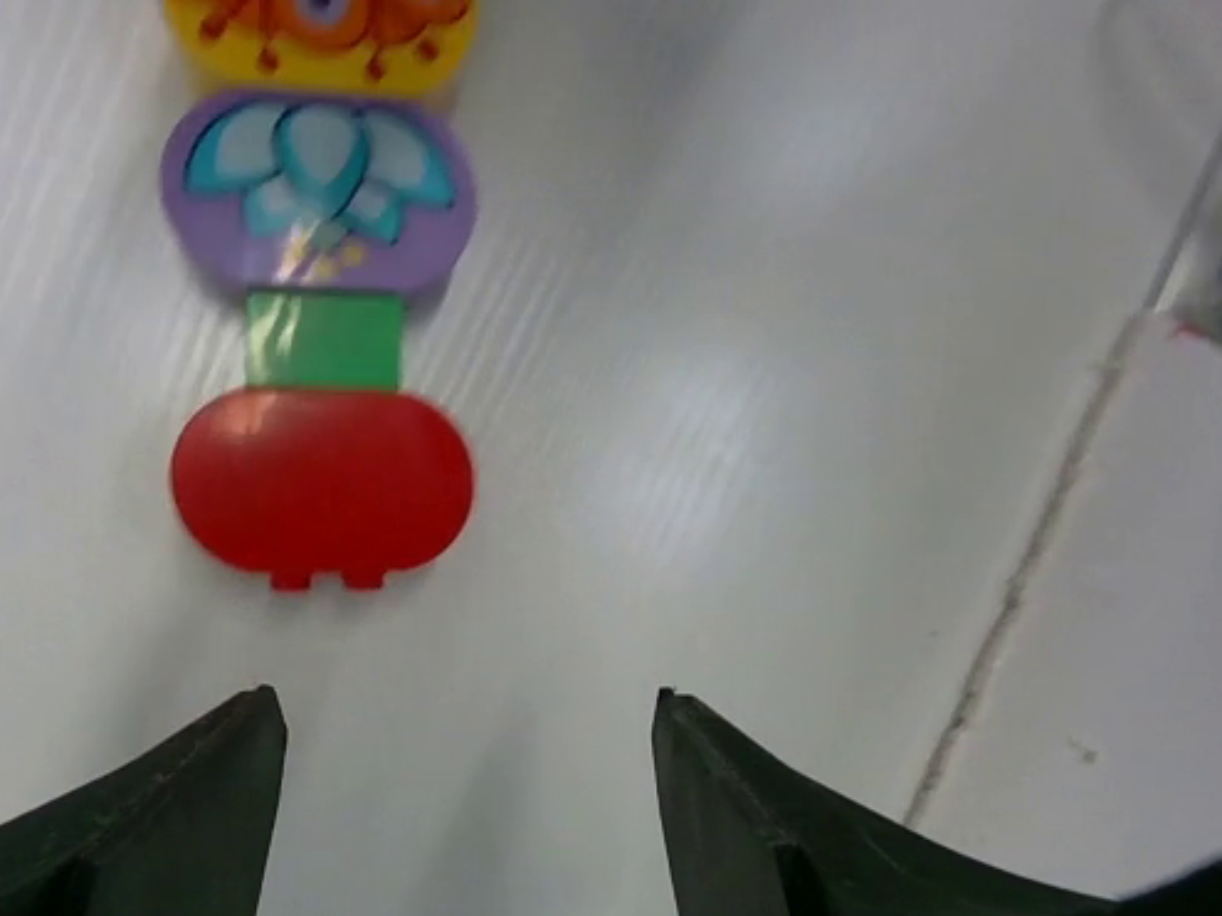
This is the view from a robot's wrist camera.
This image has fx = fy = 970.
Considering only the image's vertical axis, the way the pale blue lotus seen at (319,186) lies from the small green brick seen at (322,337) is up.
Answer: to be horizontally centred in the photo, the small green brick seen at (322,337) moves right.
